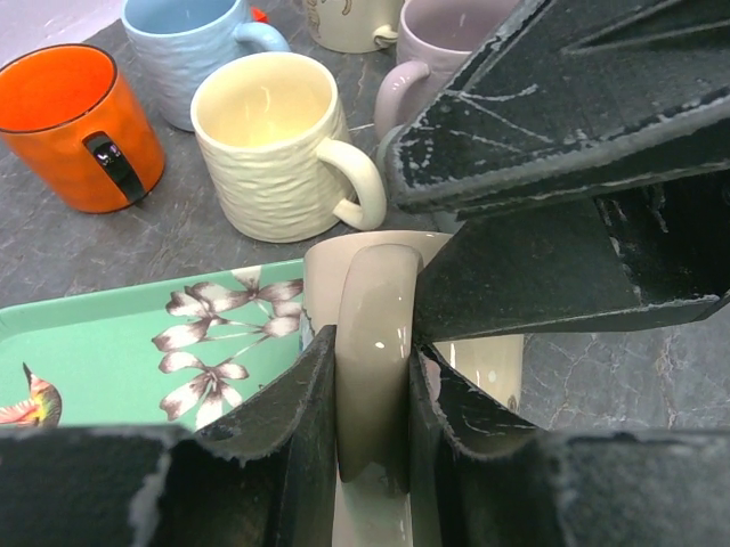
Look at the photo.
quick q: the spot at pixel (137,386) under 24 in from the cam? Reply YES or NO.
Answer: YES
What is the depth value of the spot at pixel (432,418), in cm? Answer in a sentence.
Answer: In this image, the depth of the spot at pixel (432,418) is roughly 8.3 cm.
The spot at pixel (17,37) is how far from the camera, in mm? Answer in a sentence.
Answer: In this image, the depth of the spot at pixel (17,37) is roughly 477 mm.
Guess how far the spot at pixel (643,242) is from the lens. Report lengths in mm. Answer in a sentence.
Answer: Looking through the camera, the spot at pixel (643,242) is about 128 mm away.
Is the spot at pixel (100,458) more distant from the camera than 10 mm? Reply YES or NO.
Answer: YES
